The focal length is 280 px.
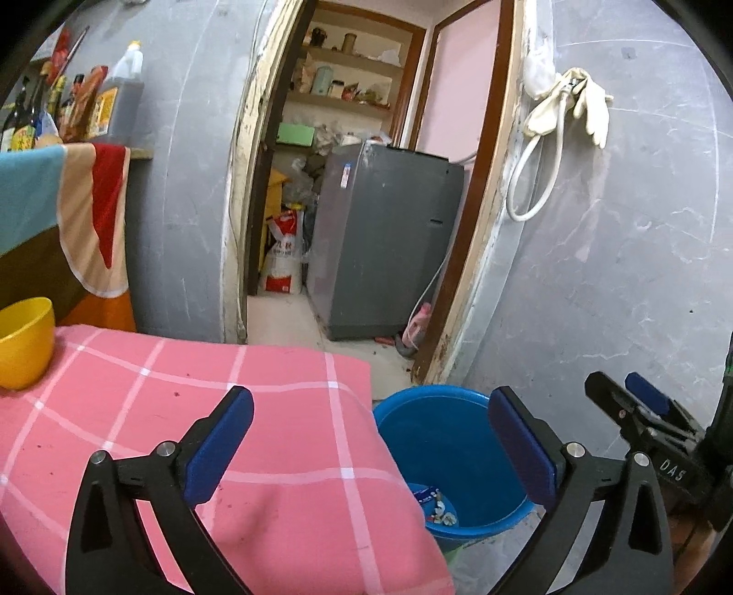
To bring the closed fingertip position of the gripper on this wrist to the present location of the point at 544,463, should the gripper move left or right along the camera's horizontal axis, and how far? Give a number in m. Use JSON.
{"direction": "right", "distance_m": 0.051}

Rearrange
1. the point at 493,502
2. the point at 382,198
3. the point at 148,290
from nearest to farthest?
the point at 493,502 → the point at 148,290 → the point at 382,198

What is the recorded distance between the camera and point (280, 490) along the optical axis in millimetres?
163

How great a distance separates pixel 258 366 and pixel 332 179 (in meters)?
1.086

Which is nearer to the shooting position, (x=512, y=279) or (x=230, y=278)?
(x=230, y=278)

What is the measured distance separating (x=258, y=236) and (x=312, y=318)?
0.524 metres

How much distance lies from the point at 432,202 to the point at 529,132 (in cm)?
56.6

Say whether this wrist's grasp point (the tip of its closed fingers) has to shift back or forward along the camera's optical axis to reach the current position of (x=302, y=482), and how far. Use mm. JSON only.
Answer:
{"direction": "forward", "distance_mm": 42}

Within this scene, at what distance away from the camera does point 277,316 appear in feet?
4.418

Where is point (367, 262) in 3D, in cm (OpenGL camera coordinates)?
(-0.2, 18.3, -110.8)

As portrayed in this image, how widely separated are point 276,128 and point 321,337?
1.052 meters

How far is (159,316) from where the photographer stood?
59.4cm

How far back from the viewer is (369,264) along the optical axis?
111.3 cm

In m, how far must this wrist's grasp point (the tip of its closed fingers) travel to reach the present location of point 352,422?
0.124

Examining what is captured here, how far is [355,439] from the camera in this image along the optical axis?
215 mm

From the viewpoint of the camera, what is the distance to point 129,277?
519mm

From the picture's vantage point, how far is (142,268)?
525 mm

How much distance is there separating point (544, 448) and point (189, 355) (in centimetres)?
32.7

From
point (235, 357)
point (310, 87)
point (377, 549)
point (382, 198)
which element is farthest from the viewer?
point (310, 87)

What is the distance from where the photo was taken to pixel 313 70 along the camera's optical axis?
132.7 centimetres

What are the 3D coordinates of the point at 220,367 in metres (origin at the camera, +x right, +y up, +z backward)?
(-0.159, -0.064, -0.269)

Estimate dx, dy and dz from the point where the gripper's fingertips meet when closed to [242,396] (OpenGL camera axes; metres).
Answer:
(-0.050, 0.000, 0.030)

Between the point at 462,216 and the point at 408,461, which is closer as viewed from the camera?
the point at 408,461

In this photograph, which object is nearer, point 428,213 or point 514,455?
point 514,455

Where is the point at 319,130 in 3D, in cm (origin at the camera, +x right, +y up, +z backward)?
(-30.4, 111.7, -149.1)

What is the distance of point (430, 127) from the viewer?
1392 millimetres

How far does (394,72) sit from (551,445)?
221.9 centimetres
